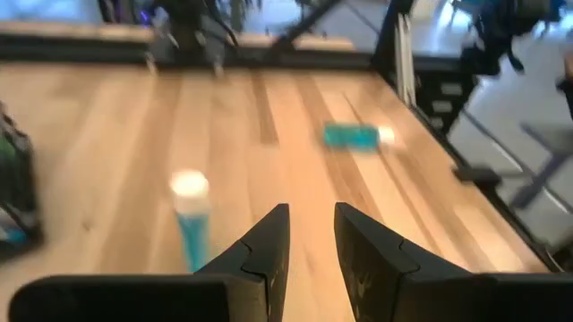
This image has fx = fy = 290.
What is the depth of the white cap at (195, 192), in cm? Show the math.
True size ≈ 2.2 cm
Edge pixels: (172, 192), (208, 192)
Size in the image = 208 − 172 = 36 px
Depth = focal length × true size / size in the image = 290 × 2.2 / 36 = 17.7 cm
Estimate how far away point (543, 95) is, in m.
2.302
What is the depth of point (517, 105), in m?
2.182
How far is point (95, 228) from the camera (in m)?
0.253
